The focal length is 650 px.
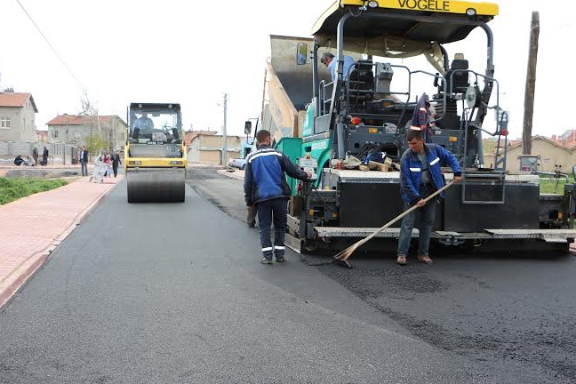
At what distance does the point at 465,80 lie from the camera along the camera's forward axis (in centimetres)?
949

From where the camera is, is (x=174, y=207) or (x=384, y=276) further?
(x=174, y=207)

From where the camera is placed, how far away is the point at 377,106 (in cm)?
934

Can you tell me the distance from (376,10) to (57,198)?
41.7 ft

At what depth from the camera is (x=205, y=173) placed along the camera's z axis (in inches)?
1850

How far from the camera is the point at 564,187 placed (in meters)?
8.86

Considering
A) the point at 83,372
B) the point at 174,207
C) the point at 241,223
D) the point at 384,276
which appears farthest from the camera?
the point at 174,207

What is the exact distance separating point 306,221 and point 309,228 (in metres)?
0.10

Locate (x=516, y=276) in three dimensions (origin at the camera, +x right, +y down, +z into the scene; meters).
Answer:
(2.64, 0.97, 7.47)

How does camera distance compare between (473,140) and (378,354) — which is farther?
(473,140)

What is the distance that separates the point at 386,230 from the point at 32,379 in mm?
5071

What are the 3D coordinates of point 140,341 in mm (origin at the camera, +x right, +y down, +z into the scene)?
(-1098, 1120, 4899)

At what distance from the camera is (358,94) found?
9087 mm

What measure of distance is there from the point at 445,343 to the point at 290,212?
5329mm

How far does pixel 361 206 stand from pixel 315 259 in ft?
2.98

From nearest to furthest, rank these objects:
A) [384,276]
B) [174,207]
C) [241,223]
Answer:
[384,276] → [241,223] → [174,207]

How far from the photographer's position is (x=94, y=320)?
552 centimetres

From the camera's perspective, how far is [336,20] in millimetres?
9244

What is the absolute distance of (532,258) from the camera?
875cm

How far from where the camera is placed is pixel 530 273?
764cm

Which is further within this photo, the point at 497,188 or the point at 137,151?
the point at 137,151

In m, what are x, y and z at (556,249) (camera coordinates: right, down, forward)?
(3.80, 0.81, 9.13)

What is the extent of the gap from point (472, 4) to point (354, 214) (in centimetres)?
342
